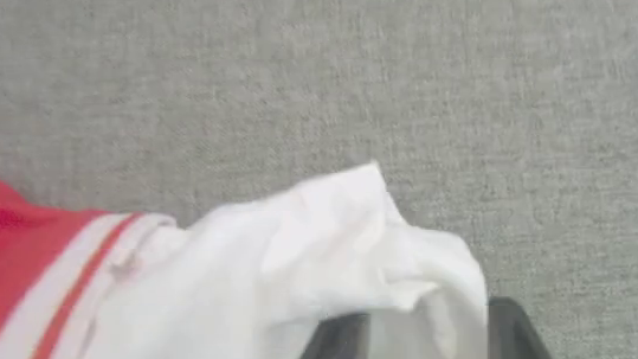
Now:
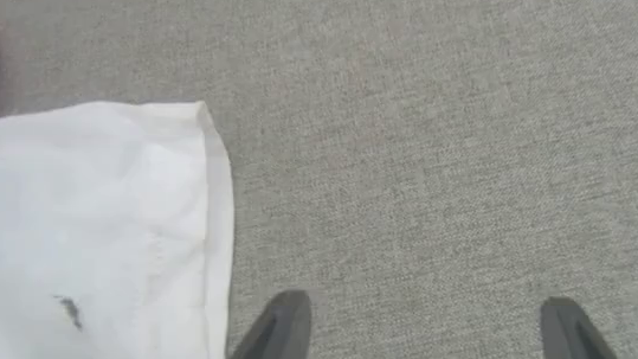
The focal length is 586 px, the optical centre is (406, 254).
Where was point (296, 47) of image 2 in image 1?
[252, 76]
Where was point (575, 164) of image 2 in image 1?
[602, 343]
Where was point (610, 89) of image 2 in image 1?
out of view
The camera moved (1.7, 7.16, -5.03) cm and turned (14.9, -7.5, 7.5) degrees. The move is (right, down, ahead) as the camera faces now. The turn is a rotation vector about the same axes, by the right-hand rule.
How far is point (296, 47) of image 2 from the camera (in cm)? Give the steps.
Same point in image 1: (252, 76)
Lens distortion: small
Corrected for the turn = (252, 76) rotated by (-14.9, 7.5, -7.5) degrees = (325, 251)
Disparity in y = 251 - 47 = 204 px
Pixels from centre = 251 - 254 = -3 px
Depth = (focal length * move down - pixels from centre * move ahead) / disparity = (586 * 7.16 - (-3) * (-5.03)) / 204 = (4195.76 - 15.09) / 204 = 4180.67 / 204 = 20.5 cm
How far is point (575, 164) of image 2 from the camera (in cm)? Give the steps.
Same point in image 1: (602, 343)
Lens distortion: small
Corrected for the turn = (602, 343) rotated by (-14.9, 7.5, -7.5) degrees = (733, 483)
Disparity in y = 483 - 164 = 319 px
Pixels from centre = 483 - 254 = 229 px
Depth = (focal length * move down - pixels from centre * move ahead) / disparity = (586 * 7.16 - 229 * (-5.03)) / 319 = (4195.76 - (-1151.87)) / 319 = 5347.63 / 319 = 16.8 cm
